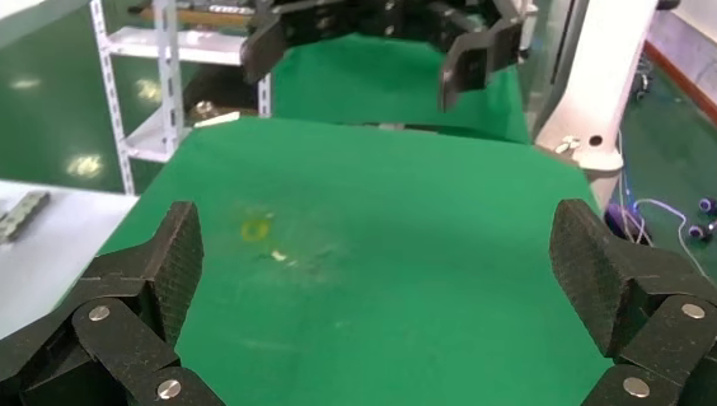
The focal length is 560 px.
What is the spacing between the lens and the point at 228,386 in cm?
48.3

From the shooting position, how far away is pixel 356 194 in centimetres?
73.6

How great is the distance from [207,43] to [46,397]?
1554 mm

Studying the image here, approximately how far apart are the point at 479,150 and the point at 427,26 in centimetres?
53.9

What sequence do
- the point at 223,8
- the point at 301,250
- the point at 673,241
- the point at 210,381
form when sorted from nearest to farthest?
1. the point at 210,381
2. the point at 301,250
3. the point at 223,8
4. the point at 673,241

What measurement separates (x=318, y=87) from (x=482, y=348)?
3.809 feet

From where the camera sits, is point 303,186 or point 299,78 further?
point 299,78

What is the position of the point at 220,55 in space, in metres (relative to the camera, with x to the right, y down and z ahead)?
(-0.379, -0.405, 1.488)

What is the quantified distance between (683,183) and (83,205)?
8.326ft

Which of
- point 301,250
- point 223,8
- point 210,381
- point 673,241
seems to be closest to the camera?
point 210,381

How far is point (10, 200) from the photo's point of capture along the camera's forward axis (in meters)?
0.821

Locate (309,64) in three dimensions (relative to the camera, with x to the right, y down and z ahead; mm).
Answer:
(-138, -389, 1531)

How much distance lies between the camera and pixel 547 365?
1.751 feet

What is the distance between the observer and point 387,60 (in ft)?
5.055

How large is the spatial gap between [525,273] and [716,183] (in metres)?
2.400

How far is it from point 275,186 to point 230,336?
0.844 ft

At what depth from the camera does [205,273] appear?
1.935ft

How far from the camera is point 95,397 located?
0.339ft

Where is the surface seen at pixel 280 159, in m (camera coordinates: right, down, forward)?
(-0.113, -0.062, 0.787)

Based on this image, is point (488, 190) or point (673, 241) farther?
point (673, 241)

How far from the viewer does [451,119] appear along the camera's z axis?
1.657 meters

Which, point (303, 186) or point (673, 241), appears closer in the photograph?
point (303, 186)

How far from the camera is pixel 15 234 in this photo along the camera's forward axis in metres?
0.765
